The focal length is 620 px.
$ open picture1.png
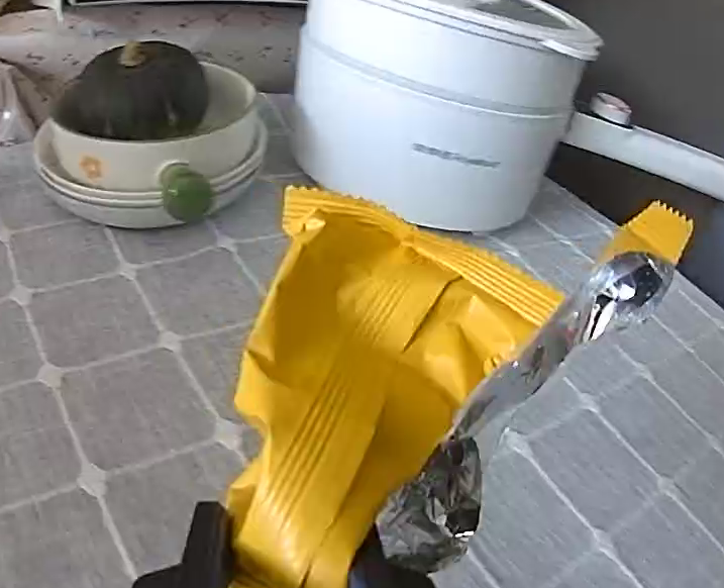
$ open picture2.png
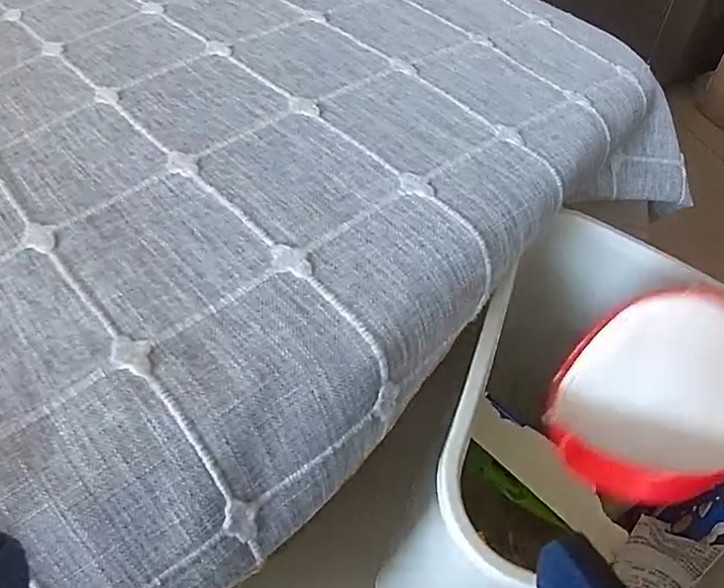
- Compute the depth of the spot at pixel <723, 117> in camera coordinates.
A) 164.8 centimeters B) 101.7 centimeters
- B
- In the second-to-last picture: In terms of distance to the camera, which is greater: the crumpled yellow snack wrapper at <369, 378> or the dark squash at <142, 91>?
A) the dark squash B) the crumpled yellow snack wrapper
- A
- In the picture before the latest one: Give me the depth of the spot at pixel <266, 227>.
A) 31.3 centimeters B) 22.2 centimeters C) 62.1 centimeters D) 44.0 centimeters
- D
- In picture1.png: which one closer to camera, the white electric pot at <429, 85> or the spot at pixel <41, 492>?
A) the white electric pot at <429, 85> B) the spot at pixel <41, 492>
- B
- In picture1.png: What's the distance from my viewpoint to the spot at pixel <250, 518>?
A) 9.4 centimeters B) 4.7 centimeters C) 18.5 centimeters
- A
